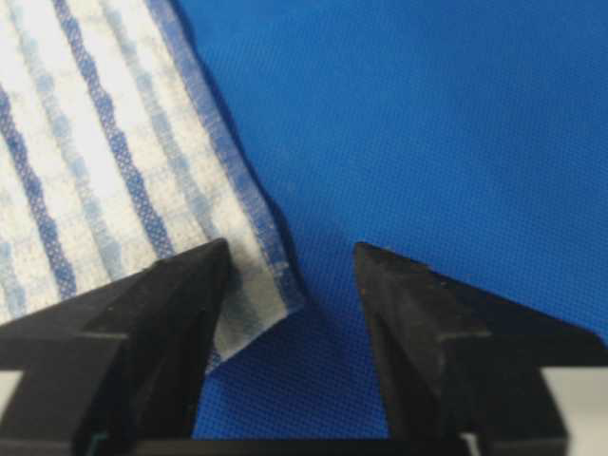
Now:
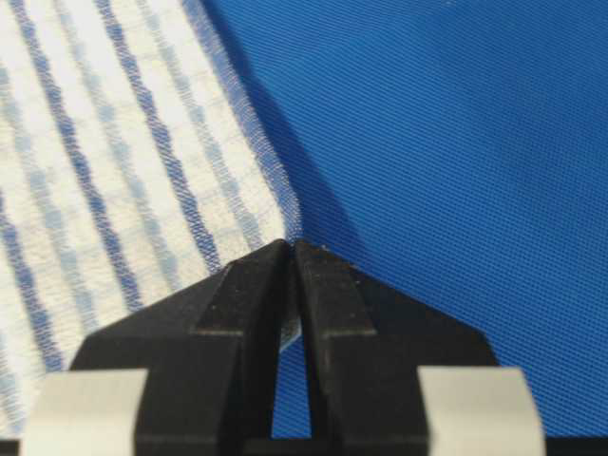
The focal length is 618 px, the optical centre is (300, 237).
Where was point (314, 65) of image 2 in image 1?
[269, 25]
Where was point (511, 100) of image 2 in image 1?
[485, 59]
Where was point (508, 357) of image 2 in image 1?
hidden
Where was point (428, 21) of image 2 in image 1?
out of view
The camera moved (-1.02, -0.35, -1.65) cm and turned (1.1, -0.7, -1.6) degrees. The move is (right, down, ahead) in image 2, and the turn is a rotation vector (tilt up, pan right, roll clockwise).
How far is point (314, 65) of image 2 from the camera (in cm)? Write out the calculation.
Same point in image 1: (269, 25)
Lens distortion: small
With the camera's turn undone = (269, 25) rotated by (-1.1, 0.7, 1.6) degrees = (282, 38)
Parallax in x = 282 - 314 = -32 px
Pixels from centre = 282 - 300 = -18 px
Depth = (focal length * move right - pixels from centre * move ahead) / parallax = (618 * (-1.02) - (-18) * (-1.65)) / (-32) = (-630.36 - 29.7) / (-32) = -660.06 / (-32) = 20.6 cm
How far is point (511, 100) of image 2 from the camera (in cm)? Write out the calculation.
Same point in image 1: (485, 59)
Lens distortion: small
With the camera's turn undone = (485, 59) rotated by (-1.1, 0.7, 1.6) degrees = (497, 76)
Parallax in y = 76 - 100 = -24 px
Pixels from centre = 76 - 237 = -161 px
Depth = (focal length * move down - pixels from centre * move ahead) / parallax = (618 * (-0.35) - (-161) * (-1.65)) / (-24) = (-216.3 - 265.65) / (-24) = -481.95 / (-24) = 20.1 cm
